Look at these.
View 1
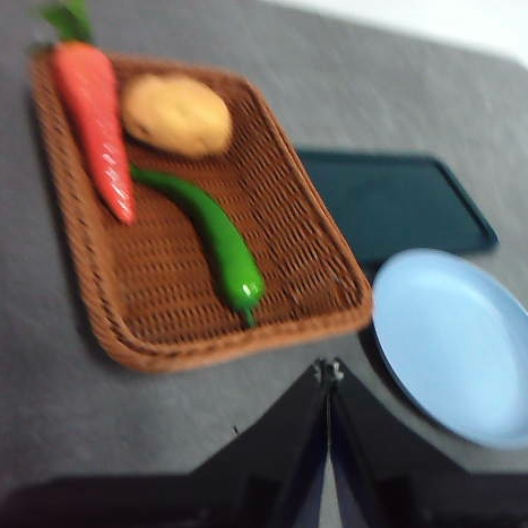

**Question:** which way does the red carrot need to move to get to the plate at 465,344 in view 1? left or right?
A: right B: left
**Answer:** A

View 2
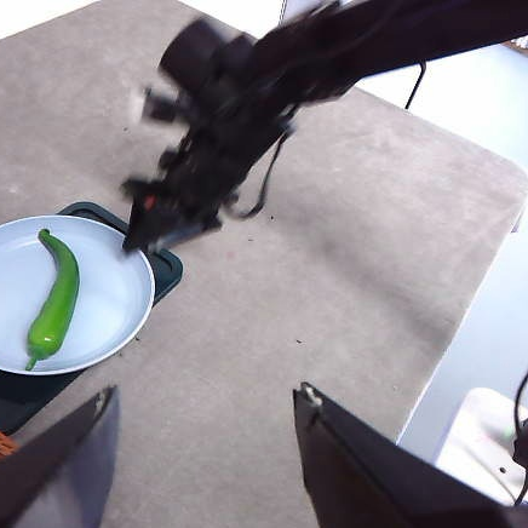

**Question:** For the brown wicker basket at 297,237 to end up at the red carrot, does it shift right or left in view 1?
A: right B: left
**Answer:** B

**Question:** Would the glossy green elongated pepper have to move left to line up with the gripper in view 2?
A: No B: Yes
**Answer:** A

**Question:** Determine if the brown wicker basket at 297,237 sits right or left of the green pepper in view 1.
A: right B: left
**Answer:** A

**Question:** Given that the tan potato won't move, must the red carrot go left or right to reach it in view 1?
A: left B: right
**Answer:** B

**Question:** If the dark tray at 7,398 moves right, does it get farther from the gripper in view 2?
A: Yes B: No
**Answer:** B

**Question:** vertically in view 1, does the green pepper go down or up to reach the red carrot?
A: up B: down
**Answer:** A

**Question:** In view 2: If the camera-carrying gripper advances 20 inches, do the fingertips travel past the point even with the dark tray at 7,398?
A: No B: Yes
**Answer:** B

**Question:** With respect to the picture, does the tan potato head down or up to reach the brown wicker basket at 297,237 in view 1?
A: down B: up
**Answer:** A

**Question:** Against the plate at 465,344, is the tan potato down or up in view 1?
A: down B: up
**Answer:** B

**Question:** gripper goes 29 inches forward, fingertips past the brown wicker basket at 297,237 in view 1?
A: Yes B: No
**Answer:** A

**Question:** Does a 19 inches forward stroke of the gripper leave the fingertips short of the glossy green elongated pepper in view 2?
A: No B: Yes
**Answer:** A

